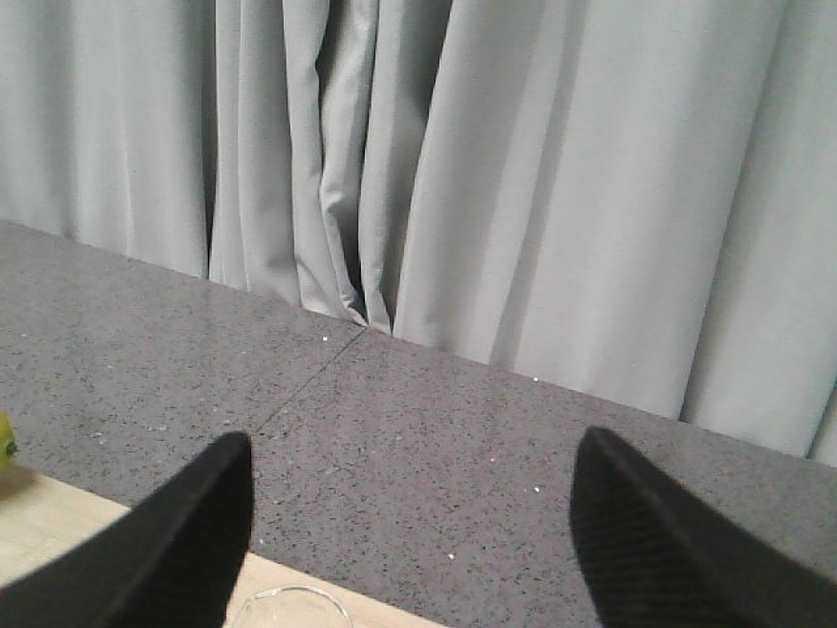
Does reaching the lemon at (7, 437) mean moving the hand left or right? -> left
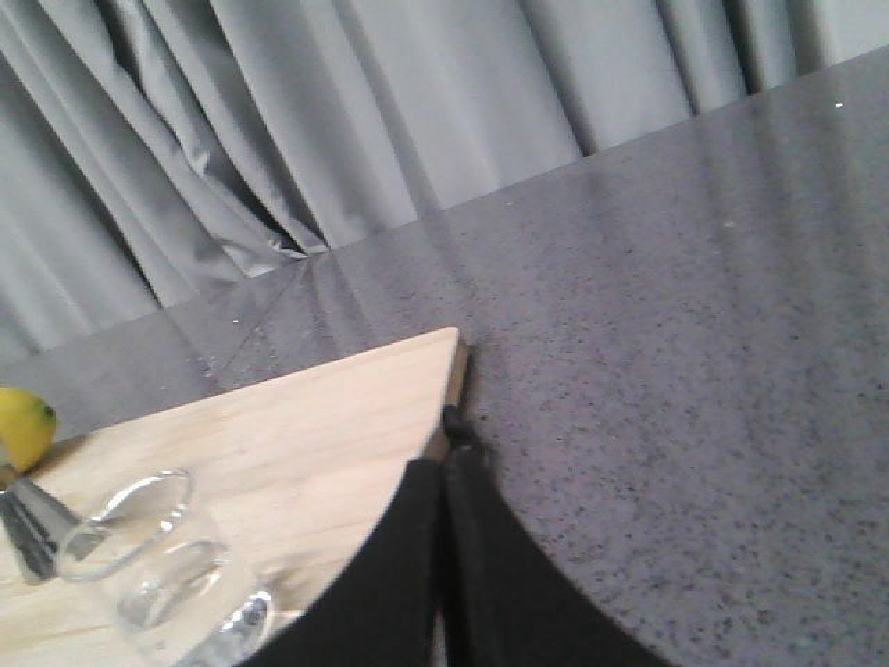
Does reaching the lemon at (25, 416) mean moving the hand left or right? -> left
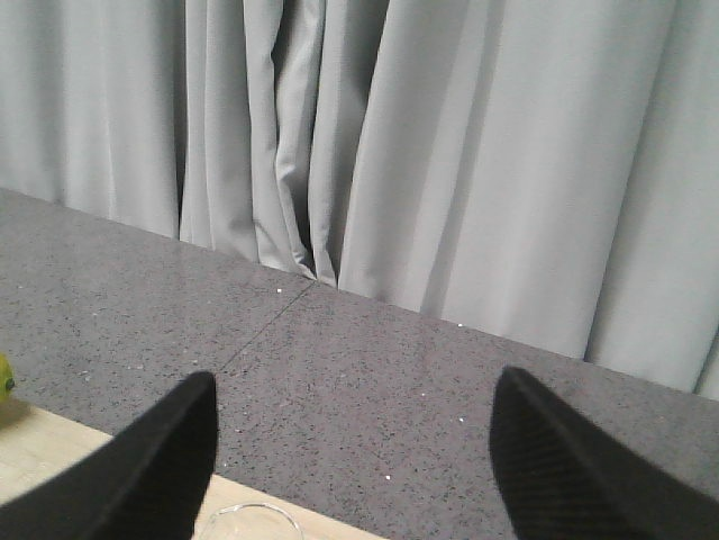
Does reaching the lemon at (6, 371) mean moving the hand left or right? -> left
